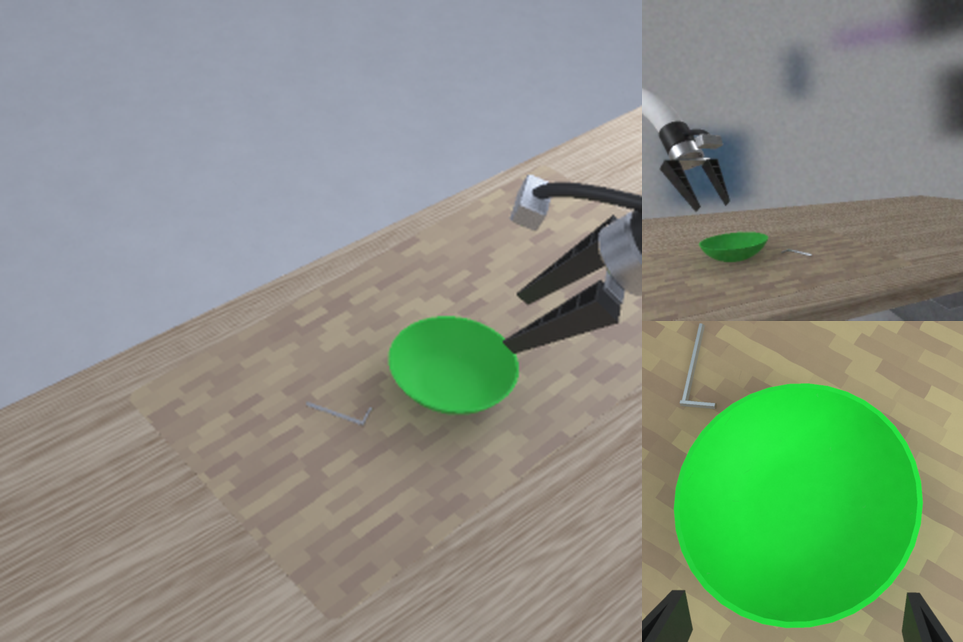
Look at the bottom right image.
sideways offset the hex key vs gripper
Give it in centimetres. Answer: left 8.9cm
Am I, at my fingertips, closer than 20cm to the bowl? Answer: yes
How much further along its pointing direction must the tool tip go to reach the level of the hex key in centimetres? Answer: about 17.4cm
